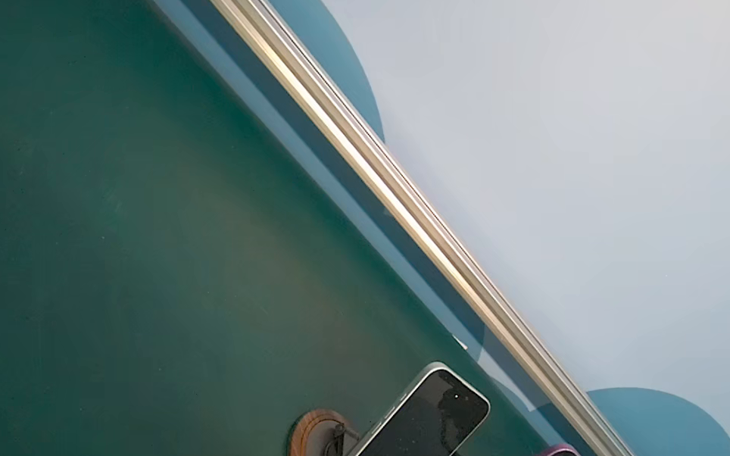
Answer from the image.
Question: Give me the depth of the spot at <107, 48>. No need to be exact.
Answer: About 438 mm.

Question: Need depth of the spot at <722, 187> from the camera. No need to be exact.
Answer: I'd say 517 mm.

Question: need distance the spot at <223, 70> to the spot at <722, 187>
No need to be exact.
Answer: ~485 mm

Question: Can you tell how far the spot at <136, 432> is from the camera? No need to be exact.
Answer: Approximately 290 mm.

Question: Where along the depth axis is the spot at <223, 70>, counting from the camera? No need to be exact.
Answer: Close to 537 mm.

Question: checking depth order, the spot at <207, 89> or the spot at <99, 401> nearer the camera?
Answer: The spot at <99, 401>, by the look of it.

